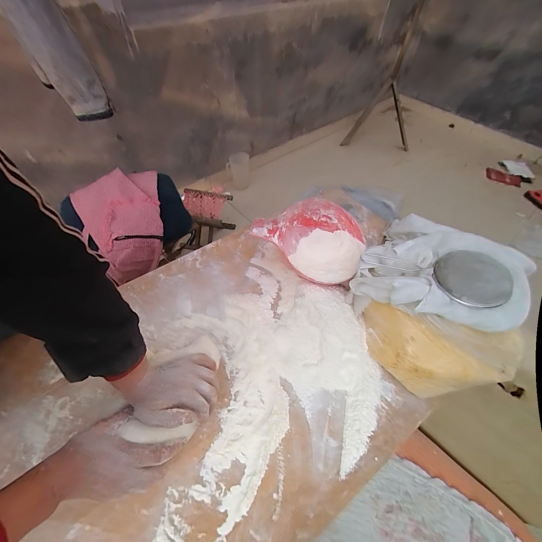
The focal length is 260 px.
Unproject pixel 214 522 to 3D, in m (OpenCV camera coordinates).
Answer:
(-0.074, 0.330, 0.347)

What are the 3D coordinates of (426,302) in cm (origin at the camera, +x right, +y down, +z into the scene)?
(23.0, 4.6, 38.9)

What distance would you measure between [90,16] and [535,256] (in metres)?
1.86

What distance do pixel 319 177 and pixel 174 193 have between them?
1.01m

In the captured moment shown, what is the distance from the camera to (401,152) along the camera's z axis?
1.60 metres

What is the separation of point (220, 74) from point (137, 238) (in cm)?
67.4

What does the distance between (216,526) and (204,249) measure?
0.46 meters

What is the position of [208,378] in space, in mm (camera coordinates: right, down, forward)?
(-92, 158, 388)

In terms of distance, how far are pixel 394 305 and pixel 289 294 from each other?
19.5cm

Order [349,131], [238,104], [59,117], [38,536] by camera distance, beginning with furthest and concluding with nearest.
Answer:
[349,131], [238,104], [59,117], [38,536]

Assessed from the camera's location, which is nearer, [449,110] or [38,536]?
[38,536]

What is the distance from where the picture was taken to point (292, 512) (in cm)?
35.5

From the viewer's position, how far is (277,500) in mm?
363

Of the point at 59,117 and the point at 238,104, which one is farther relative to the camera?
the point at 238,104

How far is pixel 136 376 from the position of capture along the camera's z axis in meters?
0.36

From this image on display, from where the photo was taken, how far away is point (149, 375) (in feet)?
1.20

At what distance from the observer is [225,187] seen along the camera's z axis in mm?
1359

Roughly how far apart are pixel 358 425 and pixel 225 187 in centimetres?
122.5

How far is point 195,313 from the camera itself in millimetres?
512

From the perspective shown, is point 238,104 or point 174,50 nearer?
point 174,50

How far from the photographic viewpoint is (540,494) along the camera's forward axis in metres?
0.55

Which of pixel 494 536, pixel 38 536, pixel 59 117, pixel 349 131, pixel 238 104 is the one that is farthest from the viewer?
pixel 349 131

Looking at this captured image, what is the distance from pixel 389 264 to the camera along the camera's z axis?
0.46 metres
